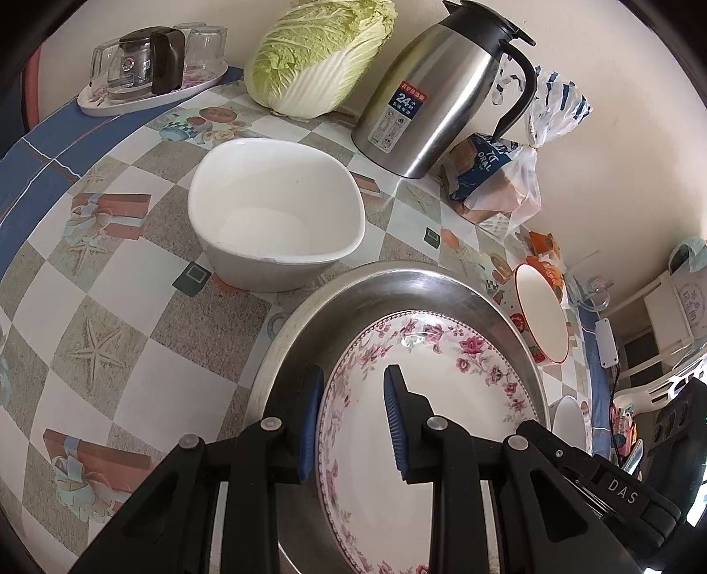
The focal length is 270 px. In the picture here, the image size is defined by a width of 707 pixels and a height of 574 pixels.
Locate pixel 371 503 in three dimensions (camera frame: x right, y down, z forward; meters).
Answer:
(0.011, 0.108, 0.118)

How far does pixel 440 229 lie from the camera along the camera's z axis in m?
0.30

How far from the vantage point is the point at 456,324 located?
0.568 ft

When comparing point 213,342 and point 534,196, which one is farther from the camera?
point 534,196

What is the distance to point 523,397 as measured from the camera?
0.552 feet

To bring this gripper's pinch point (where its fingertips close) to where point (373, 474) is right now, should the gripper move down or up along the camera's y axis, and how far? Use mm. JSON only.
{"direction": "down", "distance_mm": 58}

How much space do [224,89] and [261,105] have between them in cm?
7.8

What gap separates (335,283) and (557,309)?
0.908ft

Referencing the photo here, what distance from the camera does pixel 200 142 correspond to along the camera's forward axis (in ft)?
0.69

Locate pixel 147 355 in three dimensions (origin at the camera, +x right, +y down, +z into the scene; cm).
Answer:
(-12.4, 3.2, 12.8)

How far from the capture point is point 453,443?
0.224 ft

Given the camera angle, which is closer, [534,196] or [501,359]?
[501,359]

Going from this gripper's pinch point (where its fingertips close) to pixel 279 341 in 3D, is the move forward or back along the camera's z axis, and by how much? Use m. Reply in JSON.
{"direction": "back", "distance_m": 0.021}

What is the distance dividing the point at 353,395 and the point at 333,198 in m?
0.13

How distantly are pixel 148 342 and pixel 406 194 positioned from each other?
30.4cm

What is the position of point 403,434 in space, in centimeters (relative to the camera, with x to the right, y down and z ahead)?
(1.7, 4.2, 7.9)

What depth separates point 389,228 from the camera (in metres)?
0.26

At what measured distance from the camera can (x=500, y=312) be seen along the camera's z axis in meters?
0.19

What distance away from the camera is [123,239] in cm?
14.5

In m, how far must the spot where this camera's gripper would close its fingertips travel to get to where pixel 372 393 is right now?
0.03

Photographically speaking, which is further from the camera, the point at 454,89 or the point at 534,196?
the point at 534,196

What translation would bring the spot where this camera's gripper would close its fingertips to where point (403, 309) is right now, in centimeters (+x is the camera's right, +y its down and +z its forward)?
(3.0, -3.1, 2.7)

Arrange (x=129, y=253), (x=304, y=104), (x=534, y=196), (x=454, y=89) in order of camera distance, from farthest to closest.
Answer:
(x=534, y=196) → (x=304, y=104) → (x=454, y=89) → (x=129, y=253)

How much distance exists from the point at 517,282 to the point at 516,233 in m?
0.26

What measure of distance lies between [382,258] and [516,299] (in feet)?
0.42

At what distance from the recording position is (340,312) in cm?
13.7

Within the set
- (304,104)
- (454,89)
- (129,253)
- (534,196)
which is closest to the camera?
(129,253)
